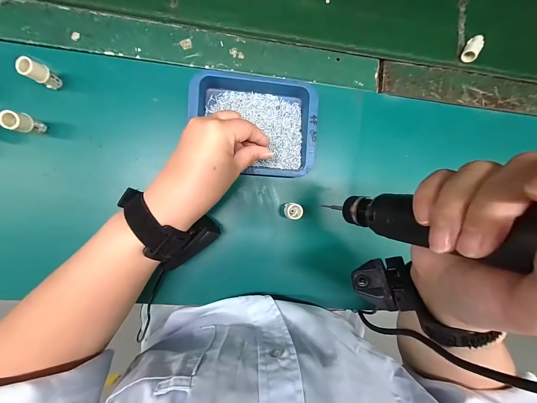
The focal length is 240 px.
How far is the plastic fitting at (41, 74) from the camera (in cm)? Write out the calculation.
Edge pixels: (15, 61), (63, 84)
True span: about 5.8 cm
Span in pixels = sqrt((63 - 15)^2 + (84 - 61)^2) = 53 px
Depth = focal length * true span / span in pixels = 240 * 5.8 / 53 = 26.3 cm
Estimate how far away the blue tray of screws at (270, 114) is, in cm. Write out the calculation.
Edge pixels: (188, 117), (318, 117)
True span: about 16.5 cm
Span in pixels = 318 - 188 = 130 px
Depth = focal length * true span / span in pixels = 240 * 16.5 / 130 = 30.5 cm
